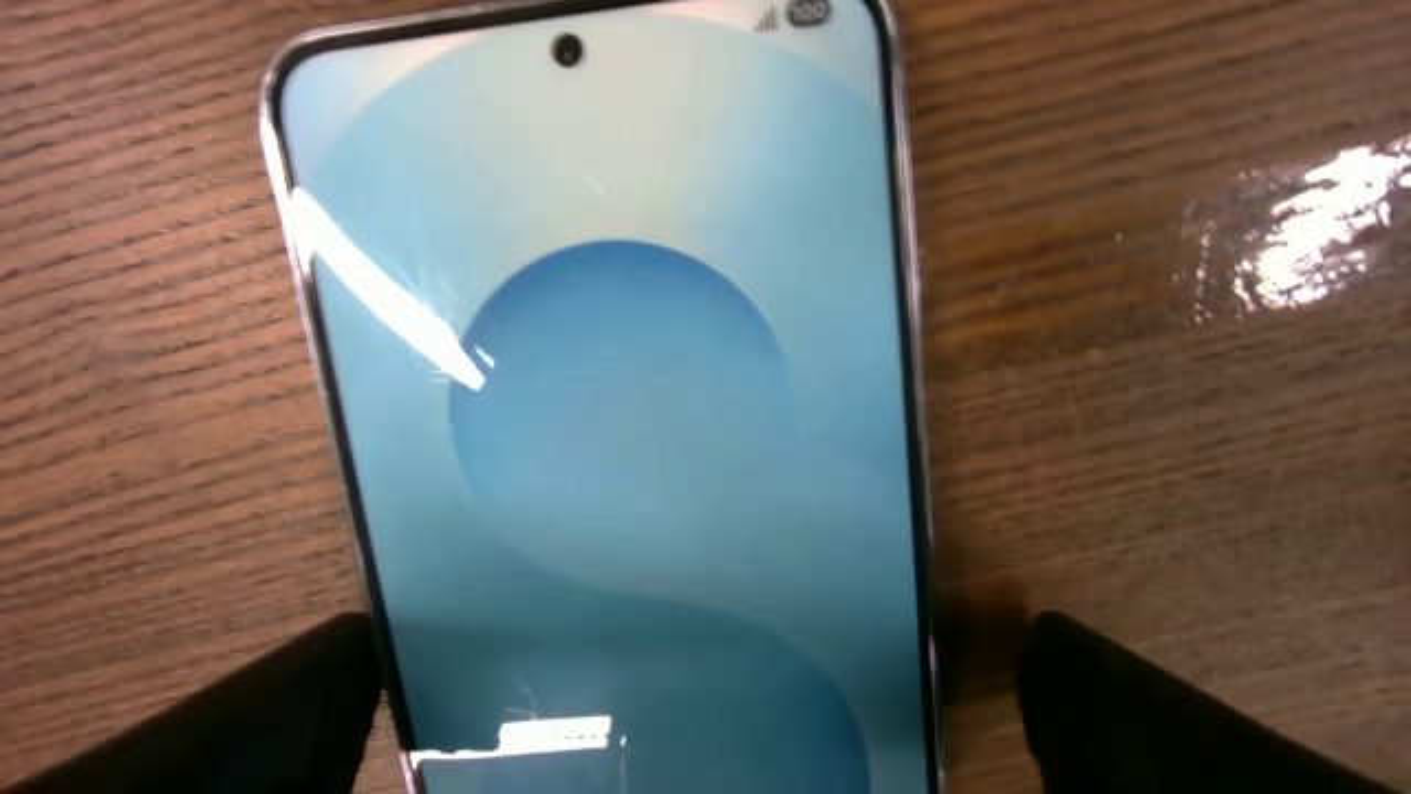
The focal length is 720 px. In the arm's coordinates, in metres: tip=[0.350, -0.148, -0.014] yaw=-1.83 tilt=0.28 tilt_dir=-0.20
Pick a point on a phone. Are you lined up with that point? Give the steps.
Phone: pixel (596, 179)
Going straight down, the gripper lands at: (700, 651)
Gap right in the picture ≈ -0.013 m
Gap up in the picture ≈ 0.061 m
Picture right, in the arm's axes = (cos(yaw), sin(yaw)) = (cos(-1.83), sin(-1.83)) = (-0.256, -0.967)
Picture up, in the arm's axes = (-sin(yaw), cos(yaw)) = (0.967, -0.256)
Move = gap right × picture right + gap up × picture up = -0.013 × (-0.256, -0.967) + 0.061 × (0.967, -0.256) = (0.062, -0.003) m
Goal = tip + move = (0.350, -0.148) + (0.062, -0.003) = (0.412, -0.151) m
Length of the move = √(0.062² + (-0.003)²) = 0.062 m
Lined up (within 0.02 m)? 0.062 ≥ 0.02, so no
